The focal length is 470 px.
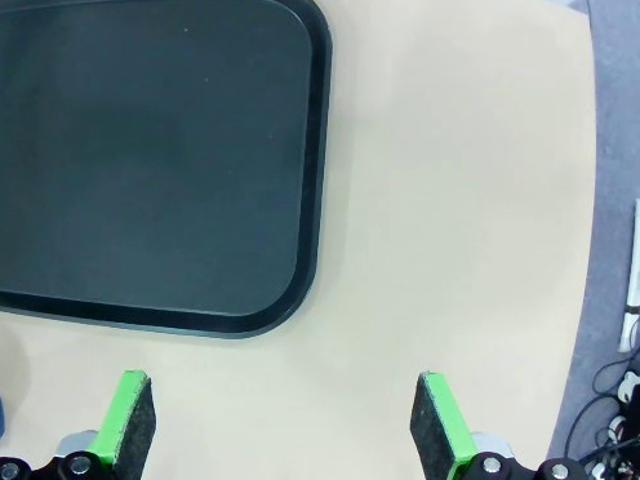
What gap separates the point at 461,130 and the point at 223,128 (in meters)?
0.180

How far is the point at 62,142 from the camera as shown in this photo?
316 millimetres

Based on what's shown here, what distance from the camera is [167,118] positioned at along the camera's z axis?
321 mm

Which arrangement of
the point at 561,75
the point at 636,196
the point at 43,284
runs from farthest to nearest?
1. the point at 636,196
2. the point at 561,75
3. the point at 43,284

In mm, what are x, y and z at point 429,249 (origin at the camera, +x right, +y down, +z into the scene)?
(83, 7, 349)

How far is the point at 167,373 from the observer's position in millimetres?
340

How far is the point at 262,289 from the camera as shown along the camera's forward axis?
0.337 metres

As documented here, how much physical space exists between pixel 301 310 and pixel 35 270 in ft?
0.703

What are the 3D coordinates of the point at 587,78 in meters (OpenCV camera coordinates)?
(0.240, -0.143, 0.351)

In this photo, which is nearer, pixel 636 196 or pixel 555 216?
pixel 555 216

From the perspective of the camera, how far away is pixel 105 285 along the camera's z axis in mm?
327

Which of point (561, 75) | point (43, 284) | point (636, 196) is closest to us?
point (43, 284)

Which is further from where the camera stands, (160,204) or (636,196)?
(636,196)

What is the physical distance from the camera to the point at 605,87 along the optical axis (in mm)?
1202

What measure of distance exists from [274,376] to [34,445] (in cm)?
23.6

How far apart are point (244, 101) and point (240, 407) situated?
0.765ft

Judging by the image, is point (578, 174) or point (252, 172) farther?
point (578, 174)

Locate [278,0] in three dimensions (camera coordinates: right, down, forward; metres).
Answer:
(-0.029, -0.181, 0.320)

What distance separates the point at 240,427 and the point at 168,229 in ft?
0.548

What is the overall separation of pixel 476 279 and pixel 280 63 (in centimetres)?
22.2

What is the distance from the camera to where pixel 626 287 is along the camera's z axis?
127.3 centimetres

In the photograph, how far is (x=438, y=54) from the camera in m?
0.337

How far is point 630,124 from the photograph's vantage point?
1222mm
